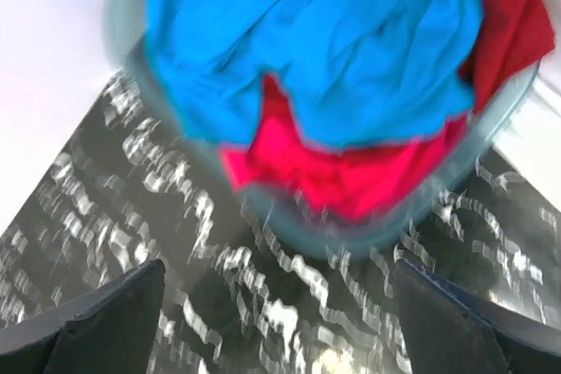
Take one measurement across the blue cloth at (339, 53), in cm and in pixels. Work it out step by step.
Actual size ≈ 27.0 cm
Edge pixels: (147, 53), (468, 53)
Size in the image = 468 - 147 = 321 px
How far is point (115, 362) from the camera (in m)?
0.107
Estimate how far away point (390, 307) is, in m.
0.389
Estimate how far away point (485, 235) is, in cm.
35.5
